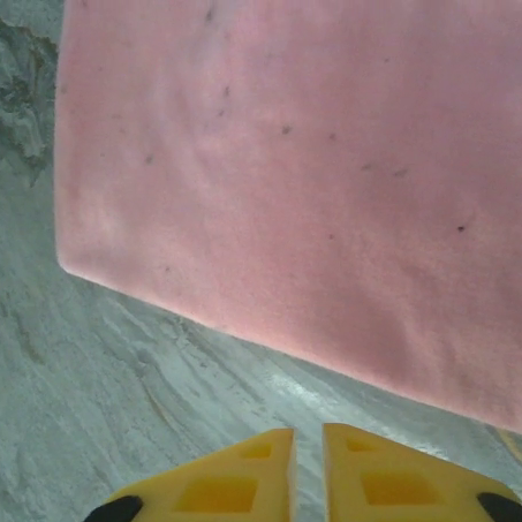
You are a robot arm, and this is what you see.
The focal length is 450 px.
Laterally, the pink cloth seen at [373, 189] lies away from the gripper tips by two centimetres to the right.
From the lens, the pink cloth seen at [373, 189] is about twelve centimetres away.
